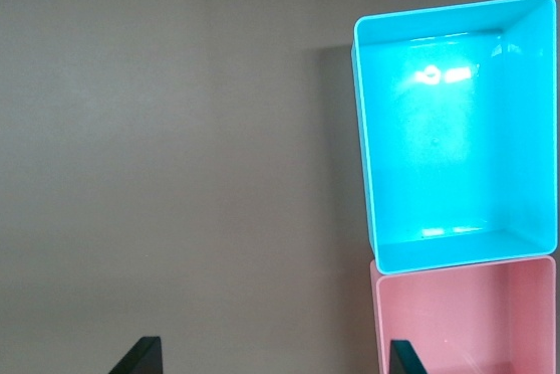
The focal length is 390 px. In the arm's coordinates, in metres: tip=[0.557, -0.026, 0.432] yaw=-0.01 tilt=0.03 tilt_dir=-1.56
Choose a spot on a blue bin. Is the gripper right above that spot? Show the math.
Blue bin: at (362, 134)
Where the gripper would land: (294, 204)
Error right in the image ≈ 0.095 m
Error up in the image ≈ 0.102 m
Image right, in the arm's axes = (cos(yaw), sin(yaw)) = (cos(-0.01), sin(-0.01)) = (1.000, -0.010)
Image up, in the arm's axes = (-sin(yaw), cos(yaw)) = (0.010, 1.000)
Move = error right × image right + error up × image up = 0.095 × (1.000, -0.010) + 0.102 × (0.010, 1.000) = (0.096, 0.101) m
Goal = tip + move = (0.557, -0.026) + (0.096, 0.101) = (0.653, 0.075) m
Distance to move = √(0.096² + 0.101²) = 0.139 m
Lined up (within 0.02 m)? 0.139 ≥ 0.02, so no
